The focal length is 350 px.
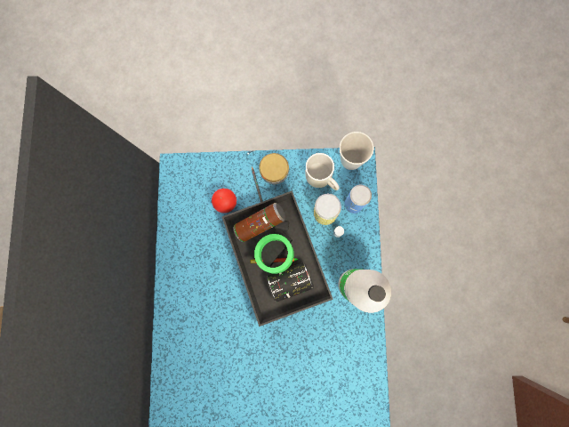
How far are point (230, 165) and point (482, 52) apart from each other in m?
1.686

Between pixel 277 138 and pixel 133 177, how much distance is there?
40.76 inches

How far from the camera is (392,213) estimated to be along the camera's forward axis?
181.3 cm

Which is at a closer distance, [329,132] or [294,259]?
[294,259]

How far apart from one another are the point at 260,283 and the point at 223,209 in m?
0.228

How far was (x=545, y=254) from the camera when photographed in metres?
1.740

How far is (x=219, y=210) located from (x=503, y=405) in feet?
5.429

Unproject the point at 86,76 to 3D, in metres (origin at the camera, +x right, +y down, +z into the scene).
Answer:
(-1.141, -0.787, 2.031)

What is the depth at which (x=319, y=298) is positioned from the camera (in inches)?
37.88

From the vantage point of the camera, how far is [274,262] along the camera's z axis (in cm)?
98.4

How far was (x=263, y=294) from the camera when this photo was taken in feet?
3.190

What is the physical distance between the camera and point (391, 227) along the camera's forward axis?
1.803m

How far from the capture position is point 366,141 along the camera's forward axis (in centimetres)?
94.1

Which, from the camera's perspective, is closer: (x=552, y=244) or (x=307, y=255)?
(x=307, y=255)

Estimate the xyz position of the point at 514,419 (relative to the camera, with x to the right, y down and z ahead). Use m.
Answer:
(1.069, 0.957, 1.638)

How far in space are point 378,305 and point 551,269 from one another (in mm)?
1525

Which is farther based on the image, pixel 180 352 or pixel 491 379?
pixel 491 379

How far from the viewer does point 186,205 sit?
3.365ft

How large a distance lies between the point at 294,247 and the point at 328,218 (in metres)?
0.161

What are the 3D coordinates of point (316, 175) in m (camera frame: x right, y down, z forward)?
(0.093, -0.109, 1.013)

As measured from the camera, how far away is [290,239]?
0.941 metres
